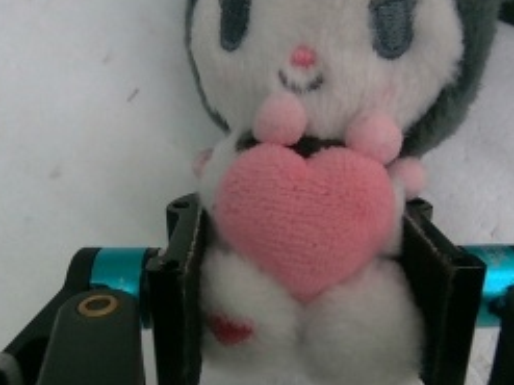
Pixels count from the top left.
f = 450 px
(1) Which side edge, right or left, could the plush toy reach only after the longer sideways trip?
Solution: Left
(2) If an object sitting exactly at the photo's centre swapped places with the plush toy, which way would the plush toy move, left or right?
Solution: Left
